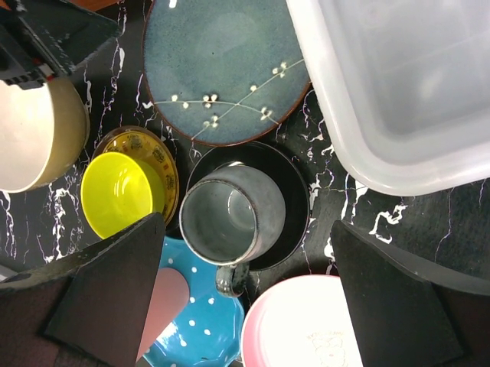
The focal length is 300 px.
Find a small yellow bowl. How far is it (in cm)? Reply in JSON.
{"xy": [123, 190], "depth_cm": 40.5}
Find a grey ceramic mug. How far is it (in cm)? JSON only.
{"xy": [232, 217], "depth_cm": 35.8}
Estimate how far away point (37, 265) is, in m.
0.52
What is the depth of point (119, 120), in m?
0.41
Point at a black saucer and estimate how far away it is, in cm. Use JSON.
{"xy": [256, 154], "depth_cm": 32.6}
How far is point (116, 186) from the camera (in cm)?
40.0
